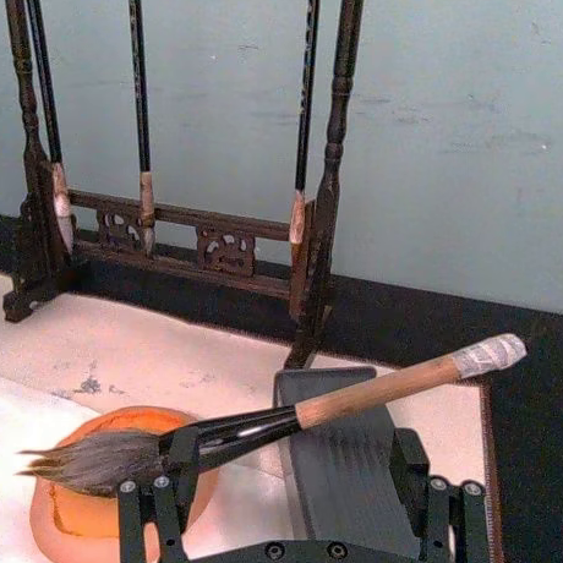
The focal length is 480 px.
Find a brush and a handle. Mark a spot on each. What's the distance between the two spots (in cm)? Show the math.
Brush: pixel (89, 466), depth ≈ 25.4 cm
Handle: pixel (498, 351), depth ≈ 23.0 cm
Gap across the image ≈ 21.5 cm
Depth gap = 25.4 − 23.0 = 2.4 cm
Total distance = √(gap across the image² + depth gap²) = √(21.5² + 2.4²) = 21.6 cm
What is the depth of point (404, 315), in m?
0.455
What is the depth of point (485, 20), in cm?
39.0
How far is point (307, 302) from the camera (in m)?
0.341
